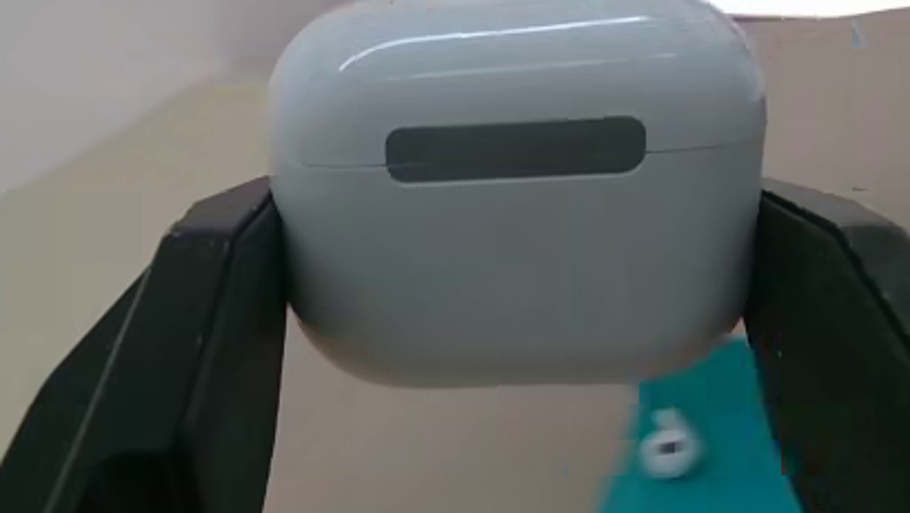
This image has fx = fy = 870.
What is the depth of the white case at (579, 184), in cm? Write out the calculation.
Actual size: about 4.9 cm
Edge pixels: (274, 192), (758, 180)
Apparent size = sqrt((758 - 274)^2 + (192 - 180)^2) = 484 px
Distance = focal length * actual size / apparent size = 870 * 4.9 / 484 = 8.8 cm
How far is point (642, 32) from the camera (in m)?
0.082
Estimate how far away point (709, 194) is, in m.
0.085
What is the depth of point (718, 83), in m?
0.082
